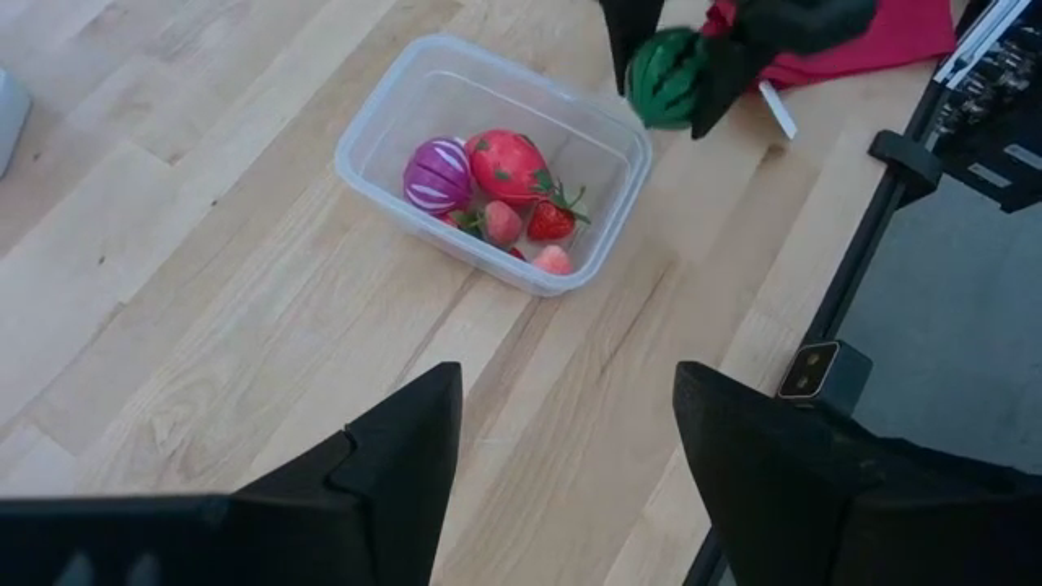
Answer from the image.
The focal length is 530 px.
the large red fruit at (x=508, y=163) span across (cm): 5
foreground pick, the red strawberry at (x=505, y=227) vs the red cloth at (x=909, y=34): red strawberry
